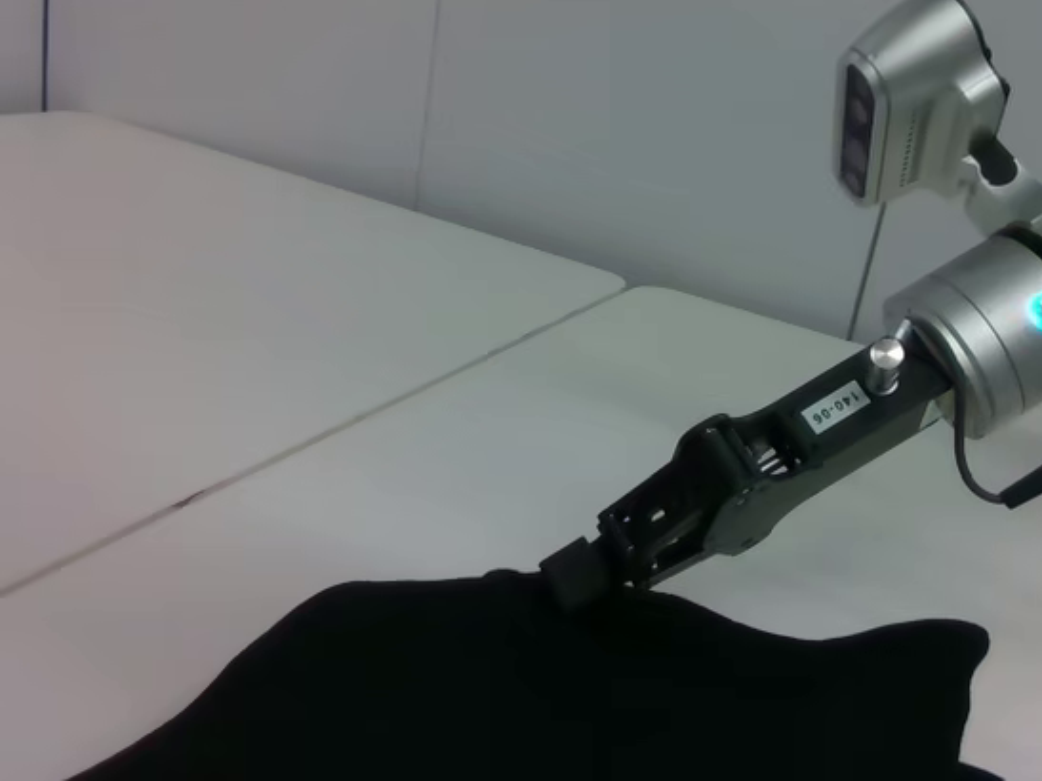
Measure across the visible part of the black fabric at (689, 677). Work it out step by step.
Real size ~ 24.4 cm
Endpoints: (220, 677), (970, 677)
Apparent size = 970 - 220 = 750 px
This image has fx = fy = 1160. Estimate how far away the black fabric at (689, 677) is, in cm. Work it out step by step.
Depth = focal length * real size / apparent size = 1160 * 24.4 / 750 = 37.7 cm
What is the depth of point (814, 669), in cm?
40.4
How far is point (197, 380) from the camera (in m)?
0.597
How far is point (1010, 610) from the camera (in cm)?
51.8
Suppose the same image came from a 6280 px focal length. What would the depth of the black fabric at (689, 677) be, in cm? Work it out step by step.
Depth = focal length * real size / apparent size = 6280 * 24.4 / 750 = 204.3 cm
